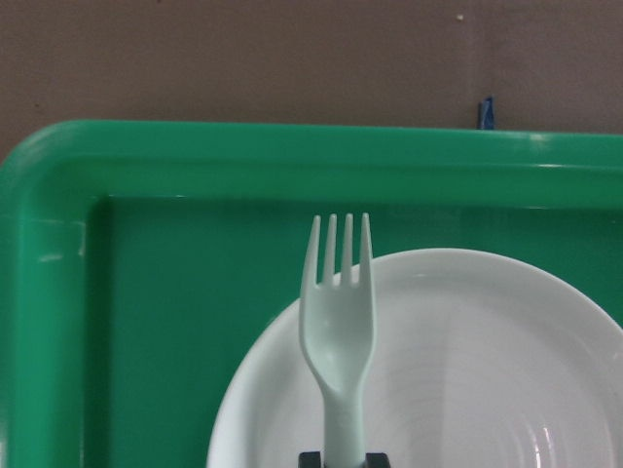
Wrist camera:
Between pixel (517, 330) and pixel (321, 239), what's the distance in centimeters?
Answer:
9.0
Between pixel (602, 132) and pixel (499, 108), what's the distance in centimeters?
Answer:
4.8
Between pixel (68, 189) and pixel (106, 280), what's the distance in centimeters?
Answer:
4.1
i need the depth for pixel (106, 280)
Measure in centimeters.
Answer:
19.3
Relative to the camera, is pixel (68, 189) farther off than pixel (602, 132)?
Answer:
Nope.
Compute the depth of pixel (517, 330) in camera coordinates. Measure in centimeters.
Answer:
18.9
